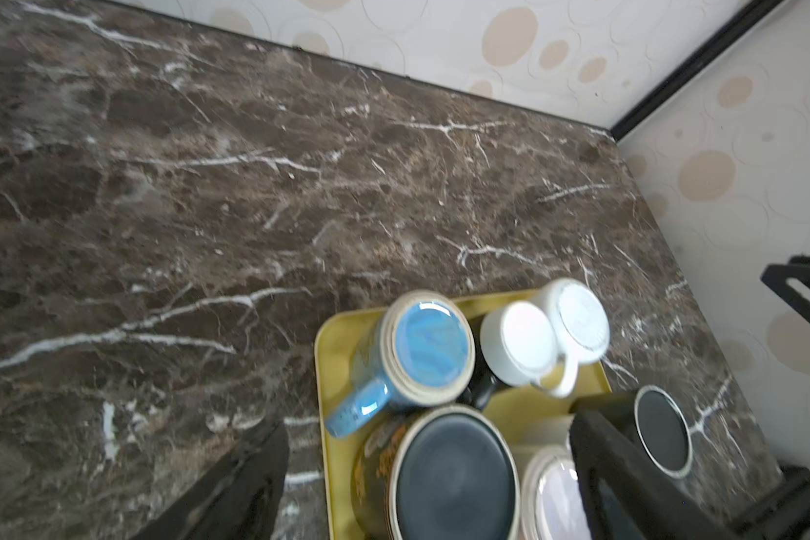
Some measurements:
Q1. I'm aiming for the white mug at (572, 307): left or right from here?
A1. right

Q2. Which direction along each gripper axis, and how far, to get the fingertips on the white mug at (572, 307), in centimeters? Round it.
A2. 17 to the right; 14 down; 25 forward

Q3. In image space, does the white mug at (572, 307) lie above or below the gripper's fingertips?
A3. above

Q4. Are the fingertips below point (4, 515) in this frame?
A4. no

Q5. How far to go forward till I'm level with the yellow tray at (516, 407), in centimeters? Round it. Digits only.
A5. 21

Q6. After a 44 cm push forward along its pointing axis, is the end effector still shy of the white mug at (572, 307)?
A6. no

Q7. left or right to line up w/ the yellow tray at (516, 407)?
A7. right

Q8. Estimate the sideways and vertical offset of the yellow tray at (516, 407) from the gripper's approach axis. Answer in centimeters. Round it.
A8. 11 to the right; 25 down

